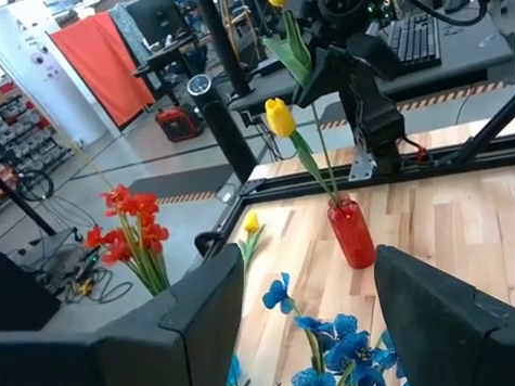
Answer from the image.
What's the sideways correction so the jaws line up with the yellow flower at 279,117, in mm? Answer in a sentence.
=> The side offset from the fingertips to the yellow flower at 279,117 works out to 11 mm left.
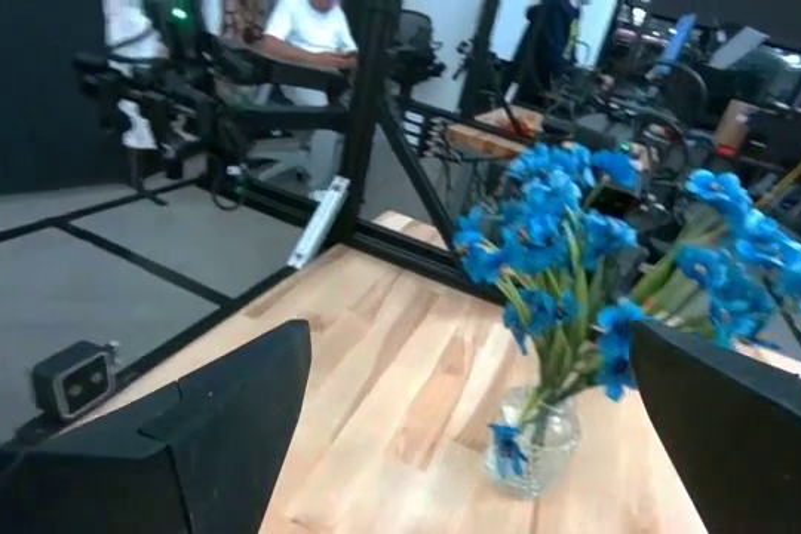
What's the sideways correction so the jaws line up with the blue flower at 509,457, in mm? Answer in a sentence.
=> The side offset from the fingertips to the blue flower at 509,457 works out to 26 mm right.
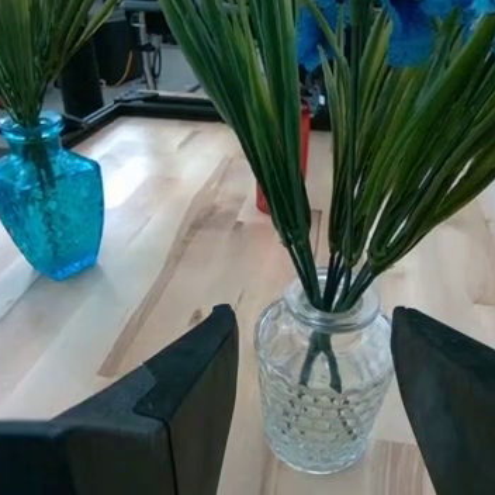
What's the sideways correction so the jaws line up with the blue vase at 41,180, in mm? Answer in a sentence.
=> The side offset from the fingertips to the blue vase at 41,180 works out to 183 mm left.
